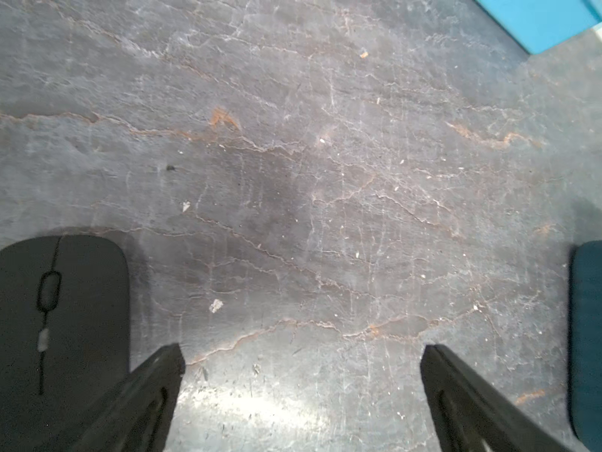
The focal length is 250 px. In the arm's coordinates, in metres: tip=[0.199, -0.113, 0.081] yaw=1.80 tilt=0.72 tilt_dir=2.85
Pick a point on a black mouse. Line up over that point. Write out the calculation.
Black mouse: pixel (44, 336)
Where the gripper would land: (253, 319)
Error right in the picture ≈ -0.093 m
Error up in the picture ≈ 0.006 m, after correcting for the viewing angle (in raw pixels, the point is below the landing spot)
Picture right, in the arm's axes = (cos(yaw), sin(yaw)) = (cos(1.80), sin(1.80)) = (-0.227, 0.974)
Picture up, in the arm's axes = (-sin(yaw), cos(yaw)) = (-0.974, -0.227)
Move = error right * picture right + error up * picture up = -0.093 * (-0.227, 0.974) + 0.006 * (-0.974, -0.227) = (0.015, -0.092) m
New position = tip + move = (0.199, -0.113) + (0.015, -0.092) = (0.214, -0.205) m
Distance to move = sqrt(0.015^2 + (-0.092)^2) = 0.093 m
Lined up already (within 0.02 m)? 0.093 >= 0.02, so no
